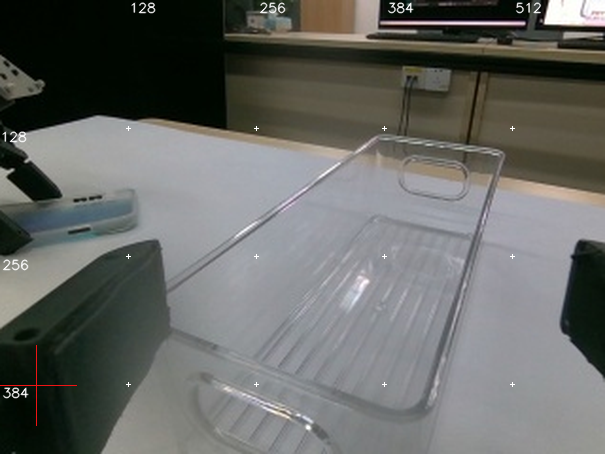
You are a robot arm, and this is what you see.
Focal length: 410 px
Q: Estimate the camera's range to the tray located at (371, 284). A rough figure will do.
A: 27 cm
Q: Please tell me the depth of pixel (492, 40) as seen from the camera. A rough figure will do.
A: 145 cm
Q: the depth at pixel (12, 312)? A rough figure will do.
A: 26 cm
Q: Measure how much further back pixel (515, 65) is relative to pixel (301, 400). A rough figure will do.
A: 86 cm
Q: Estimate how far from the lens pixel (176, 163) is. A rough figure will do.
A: 49 cm
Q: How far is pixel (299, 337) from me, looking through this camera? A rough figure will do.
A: 23 cm
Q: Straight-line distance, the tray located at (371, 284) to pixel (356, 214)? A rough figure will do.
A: 7 cm
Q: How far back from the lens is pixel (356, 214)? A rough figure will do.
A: 32 cm
